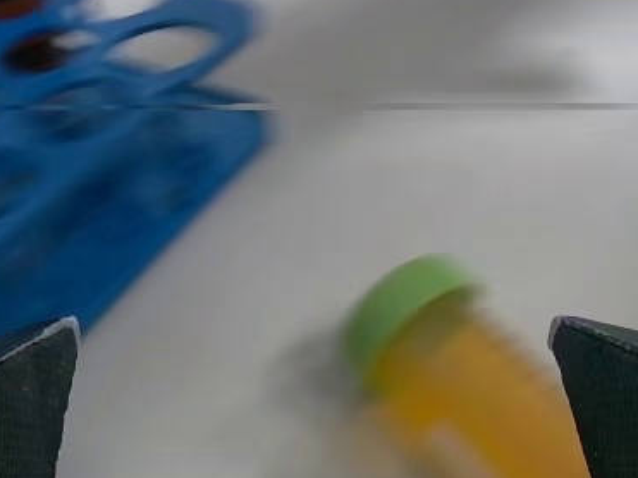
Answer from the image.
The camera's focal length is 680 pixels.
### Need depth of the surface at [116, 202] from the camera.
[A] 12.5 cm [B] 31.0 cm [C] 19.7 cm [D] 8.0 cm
[C] 19.7 cm

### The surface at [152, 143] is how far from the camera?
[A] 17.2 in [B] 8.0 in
[B] 8.0 in

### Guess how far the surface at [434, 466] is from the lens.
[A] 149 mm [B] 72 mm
[A] 149 mm

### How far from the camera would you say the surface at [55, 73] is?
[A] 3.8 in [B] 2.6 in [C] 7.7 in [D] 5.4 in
[C] 7.7 in

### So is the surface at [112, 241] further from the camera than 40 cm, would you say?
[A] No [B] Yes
[A] No

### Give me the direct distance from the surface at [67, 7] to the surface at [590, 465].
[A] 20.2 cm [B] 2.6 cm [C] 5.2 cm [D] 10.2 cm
[A] 20.2 cm

